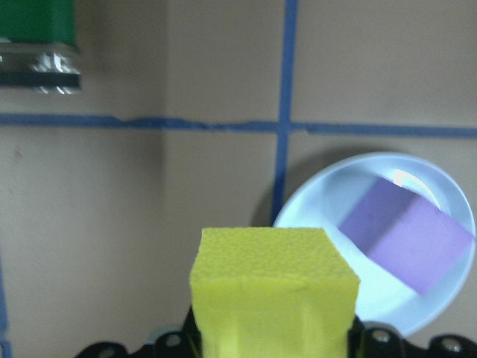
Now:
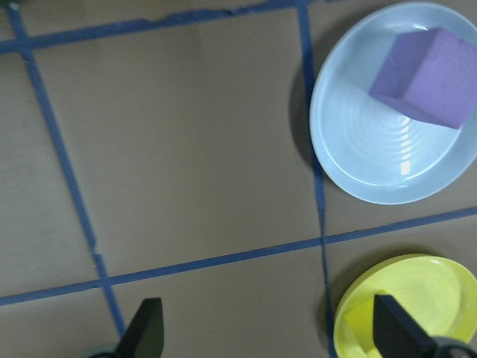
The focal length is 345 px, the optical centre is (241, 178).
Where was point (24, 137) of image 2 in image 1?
out of view
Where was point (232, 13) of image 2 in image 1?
[207, 127]
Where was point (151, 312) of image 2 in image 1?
on the gripper
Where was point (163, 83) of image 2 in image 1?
[122, 182]
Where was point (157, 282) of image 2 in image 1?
out of view
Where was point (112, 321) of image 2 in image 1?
out of view
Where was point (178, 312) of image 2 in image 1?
out of view
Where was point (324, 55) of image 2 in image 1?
[298, 182]
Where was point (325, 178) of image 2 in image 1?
hidden
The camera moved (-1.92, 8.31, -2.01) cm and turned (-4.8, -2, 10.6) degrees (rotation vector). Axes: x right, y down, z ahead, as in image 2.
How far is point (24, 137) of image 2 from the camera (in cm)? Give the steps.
In image 1: out of view, so can't triangulate
Estimated depth ≈ 31.5 cm
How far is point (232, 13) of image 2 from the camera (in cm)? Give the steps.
In image 1: (207, 127)
Lens distortion: small
Corrected for the turn = (207, 127) rotated by (4.8, 2, -10.6) degrees = (207, 104)
Shift in y = 104 - 13 = 91 px
Pixels from centre = 104 - 178 = -74 px
Depth = (focal length × move down - pixels from centre × move ahead) / shift = (345 × 8.31 - (-74) × (-2.01)) / 91 = (2866.95 - 148.74) / 91 = 2718.21 / 91 = 29.9 cm
